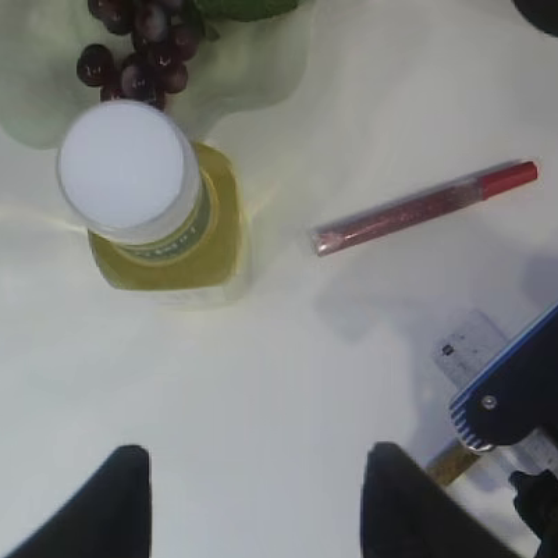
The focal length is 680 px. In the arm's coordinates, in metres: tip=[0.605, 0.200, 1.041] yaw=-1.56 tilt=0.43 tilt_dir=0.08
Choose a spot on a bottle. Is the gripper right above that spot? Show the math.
Bottle: pixel (148, 209)
Where the gripper would land: (265, 396)
Error right in the image ≈ -0.033 m
Error up in the image ≈ 0.065 m
Image right, in the arm's axes = (cos(yaw), sin(yaw)) = (cos(-1.56), sin(-1.56)) = (0.011, -1.000)
Image up, in the arm's axes = (-sin(yaw), cos(yaw)) = (1.000, 0.011)
Move = error right × image right + error up × image up = -0.033 × (0.011, -1.000) + 0.065 × (1.000, 0.011) = (0.065, 0.034) m
New position = tip + move = (0.605, 0.200) + (0.065, 0.034) = (0.670, 0.234) m
Distance to move = √(0.065² + 0.034²) = 0.073 m
Lined up (within 0.02 m)? 0.073 ≥ 0.02, so no
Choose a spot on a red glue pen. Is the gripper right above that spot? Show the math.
Red glue pen: pixel (425, 209)
Where the gripper would land: (265, 396)
Error right in the image ≈ 0.090 m
Error up in the image ≈ 0.107 m
Image right, in the arm's axes = (cos(yaw), sin(yaw)) = (cos(-1.56), sin(-1.56)) = (0.011, -1.000)
Image up, in the arm's axes = (-sin(yaw), cos(yaw)) = (1.000, 0.011)
Move = error right × image right + error up × image up = 0.090 × (0.011, -1.000) + 0.107 × (1.000, 0.011) = (0.108, -0.089) m
New position = tip + move = (0.605, 0.200) + (0.108, -0.089) = (0.713, 0.111) m
Distance to move = √(0.108² + (-0.089)²) = 0.140 m
Lined up (within 0.02 m)? 0.140 ≥ 0.02, so no
